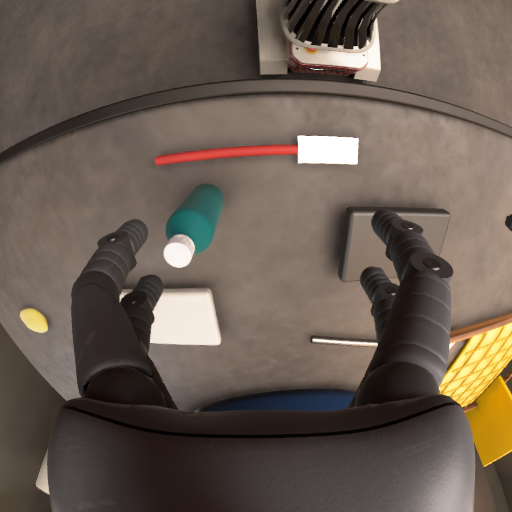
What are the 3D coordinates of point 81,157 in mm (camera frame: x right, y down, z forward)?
(-315, -178, 351)

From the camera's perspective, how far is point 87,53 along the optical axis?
0.720 metres

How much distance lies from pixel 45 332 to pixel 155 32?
1.264 m

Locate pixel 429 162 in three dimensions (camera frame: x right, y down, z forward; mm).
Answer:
(316, -170, 358)

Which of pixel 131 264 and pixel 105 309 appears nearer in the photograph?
pixel 105 309

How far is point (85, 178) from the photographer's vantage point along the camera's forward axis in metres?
0.372

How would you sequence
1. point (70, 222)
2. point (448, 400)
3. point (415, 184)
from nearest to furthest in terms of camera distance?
point (448, 400), point (415, 184), point (70, 222)

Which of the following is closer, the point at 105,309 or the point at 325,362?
the point at 105,309

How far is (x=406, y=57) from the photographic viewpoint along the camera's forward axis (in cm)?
75.3

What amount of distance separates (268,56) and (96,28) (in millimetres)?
876

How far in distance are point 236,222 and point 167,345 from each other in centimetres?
38.7

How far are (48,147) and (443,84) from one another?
1557 mm

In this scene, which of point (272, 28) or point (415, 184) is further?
point (272, 28)

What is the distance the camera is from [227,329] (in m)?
0.556

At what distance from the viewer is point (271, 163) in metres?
0.372

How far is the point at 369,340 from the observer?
22.63 inches

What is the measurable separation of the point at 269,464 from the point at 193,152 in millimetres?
386

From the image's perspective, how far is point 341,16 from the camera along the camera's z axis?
459 mm

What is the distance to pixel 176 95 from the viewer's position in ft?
1.004

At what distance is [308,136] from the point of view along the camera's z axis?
0.339 meters

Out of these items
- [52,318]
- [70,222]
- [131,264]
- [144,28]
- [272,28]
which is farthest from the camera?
[144,28]

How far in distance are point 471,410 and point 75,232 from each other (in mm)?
2302

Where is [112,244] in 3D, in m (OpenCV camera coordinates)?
(-0.062, -0.005, 0.097)
